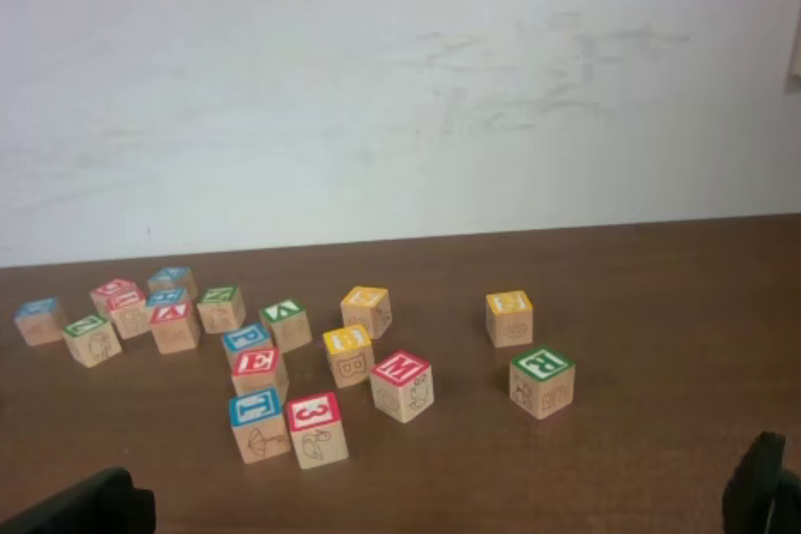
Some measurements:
> If the wrist camera were aimed at the block at <543, 370>, which way should it pan to aim at the wooden cube at <319, 439>, left or right?
left
> To push the block at <543, 370> off the farther of the photo's left and right edges, which side of it do I poke, right or left?
right
